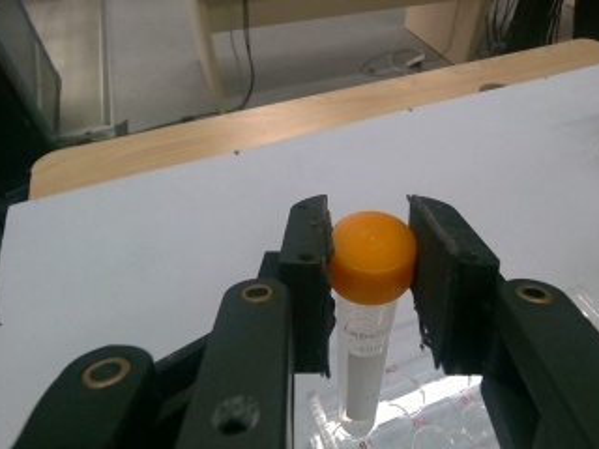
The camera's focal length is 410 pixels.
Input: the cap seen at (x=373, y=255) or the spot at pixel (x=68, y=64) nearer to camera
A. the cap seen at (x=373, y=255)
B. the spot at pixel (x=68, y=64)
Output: A.
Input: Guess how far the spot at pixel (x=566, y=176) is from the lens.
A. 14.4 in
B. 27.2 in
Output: A.
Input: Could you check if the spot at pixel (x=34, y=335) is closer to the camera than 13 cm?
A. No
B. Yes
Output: A.
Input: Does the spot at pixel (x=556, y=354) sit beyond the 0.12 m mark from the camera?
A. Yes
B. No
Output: B.
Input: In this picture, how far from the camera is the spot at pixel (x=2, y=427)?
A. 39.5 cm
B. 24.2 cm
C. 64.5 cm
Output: B.
